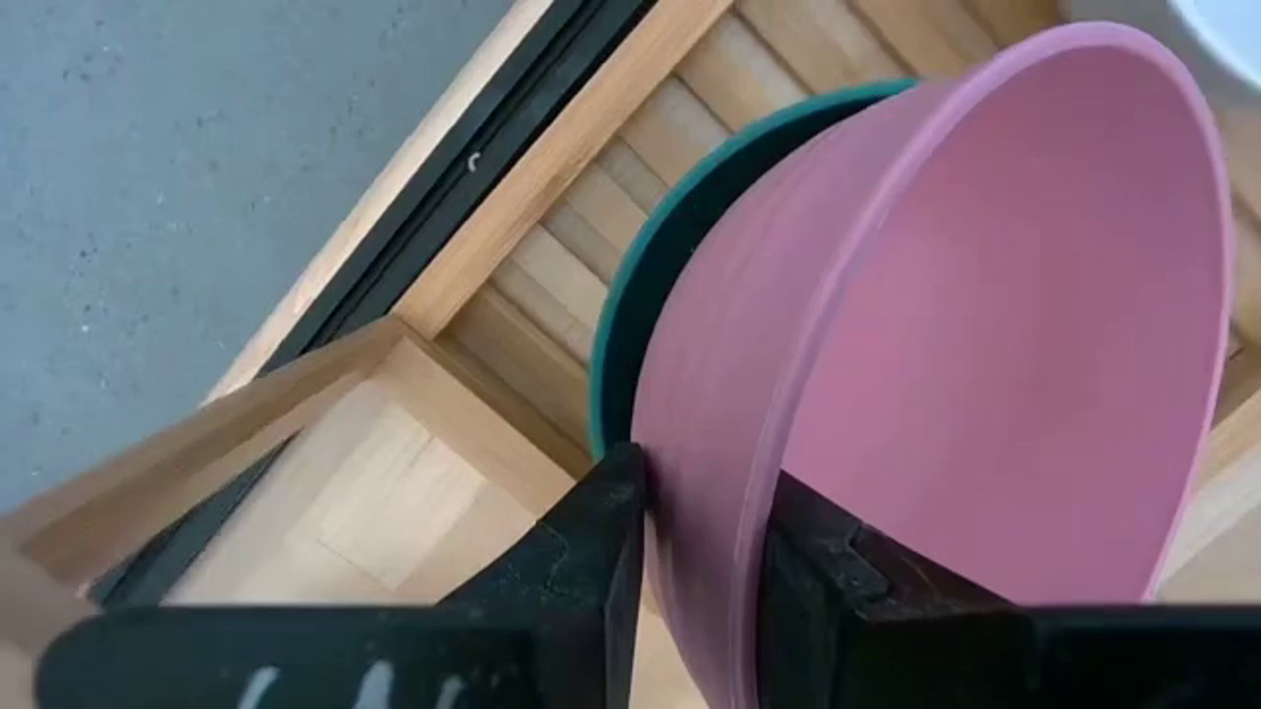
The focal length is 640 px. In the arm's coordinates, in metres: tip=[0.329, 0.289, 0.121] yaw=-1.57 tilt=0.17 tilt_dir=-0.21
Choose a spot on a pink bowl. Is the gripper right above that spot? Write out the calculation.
Pink bowl: pixel (938, 337)
Spot straight below the gripper: (694, 471)
Offset right in the picture ~ 0.069 m
Offset up in the picture ~ 0.015 m
Picture right, in the arm's axes = (cos(yaw), sin(yaw)) = (cos(-1.57), sin(-1.57)) = (0.001, -1.000)
Picture up, in the arm's axes = (-sin(yaw), cos(yaw)) = (1.000, 0.001)
Move = offset right * picture right + offset up * picture up = 0.069 * (0.001, -1.000) + 0.015 * (1.000, 0.001) = (0.015, -0.069) m
Goal = tip + move = (0.329, 0.289) + (0.015, -0.069) = (0.344, 0.220) m
Distance to move = sqrt(0.015**2 + (-0.069)**2) = 0.071 m
Lined up (within 0.02 m)? 0.071 >= 0.02, so no
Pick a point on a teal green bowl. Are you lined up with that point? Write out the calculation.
Teal green bowl: pixel (759, 146)
Spot straight below the gripper: (694, 471)
Offset right in the picture ~ 0.022 m
Offset up in the picture ~ 0.063 m
Picture right, in the arm's axes = (cos(yaw), sin(yaw)) = (cos(-1.57), sin(-1.57)) = (0.001, -1.000)
Picture up, in the arm's axes = (-sin(yaw), cos(yaw)) = (1.000, 0.001)
Move = offset right * picture right + offset up * picture up = 0.022 * (0.001, -1.000) + 0.063 * (1.000, 0.001) = (0.063, -0.022) m
Goal = tip + move = (0.329, 0.289) + (0.063, -0.022) = (0.392, 0.267) m
Distance to move = sqrt(0.063**2 + (-0.022)**2) = 0.067 m
Lined up (within 0.02 m)? 0.067 >= 0.02, so no
